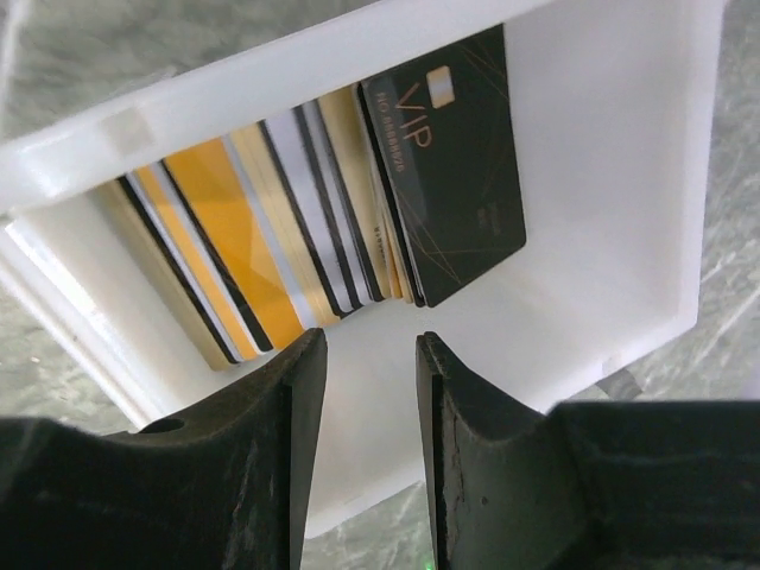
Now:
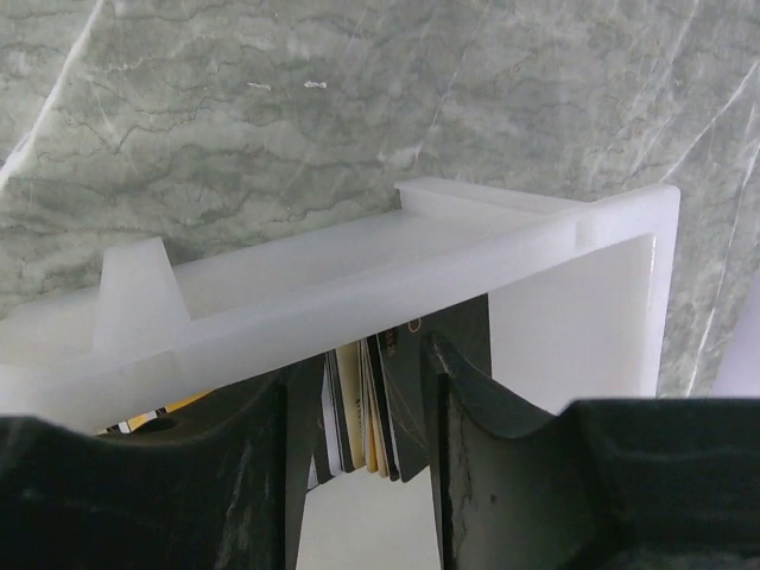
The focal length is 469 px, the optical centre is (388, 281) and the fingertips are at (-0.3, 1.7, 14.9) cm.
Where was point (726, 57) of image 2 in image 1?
out of view
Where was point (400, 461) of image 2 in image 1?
[424, 288]
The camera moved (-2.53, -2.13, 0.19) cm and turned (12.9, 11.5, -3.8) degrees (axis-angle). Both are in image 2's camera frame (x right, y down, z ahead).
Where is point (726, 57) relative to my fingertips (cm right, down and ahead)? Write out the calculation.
Match in image 1: out of view, so can't triangulate
Depth by eye ≈ 23.7 cm
Right of the camera ≈ 17.3 cm
Down from the camera ≈ -11.5 cm
Offset = (right, down, depth) - fingertips = (17.3, -11.5, 23.7) - (-0.3, 1.7, 14.9) = (17.6, -13.2, 8.8) cm
Between the fingers? no
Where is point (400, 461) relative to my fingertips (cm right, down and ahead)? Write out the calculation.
Match in image 1: (424, 288)
Lens distortion: small
Without the rotation = (424, 288) rotated by (-12.9, -11.5, 3.8) degrees = (325, 396)
Parallax in x = 325 - 400 = -75 px
Pixels from centre = 325 - 388 = -63 px
Depth = (focal length · move right - pixels from centre · move ahead) / parallax = (469 · (-2.53) - (-63) · 0.19) / (-75) = (-1186.57 - (-11.97)) / (-75) = -1174.6 / (-75) = 15.7 cm
Right of the camera = (x - centre x) · depth / focal length = (400 - 388) · 15.7 / 469 = 0.4 cm
Down from the camera = (y - centre y) · depth / focal length = (461 - 281) · 15.7 / 469 = 6.0 cm
Offset = (right, down, depth) - fingertips = (0.4, 6.0, 15.7) - (-0.3, 1.7, 14.9) = (0.7, 4.3, 0.8) cm
Between the fingers? no
